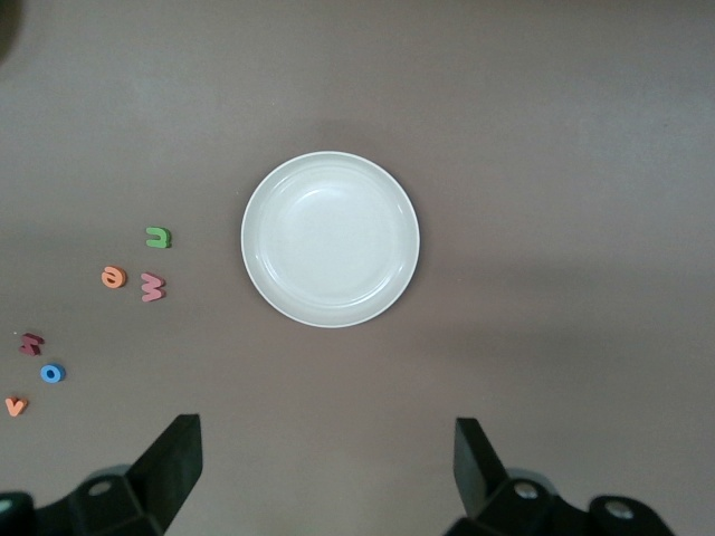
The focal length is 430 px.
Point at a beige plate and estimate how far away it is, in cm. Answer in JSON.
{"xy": [332, 239], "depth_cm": 50.1}
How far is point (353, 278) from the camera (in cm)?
51.1
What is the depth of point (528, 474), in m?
0.566
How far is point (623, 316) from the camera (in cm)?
51.6
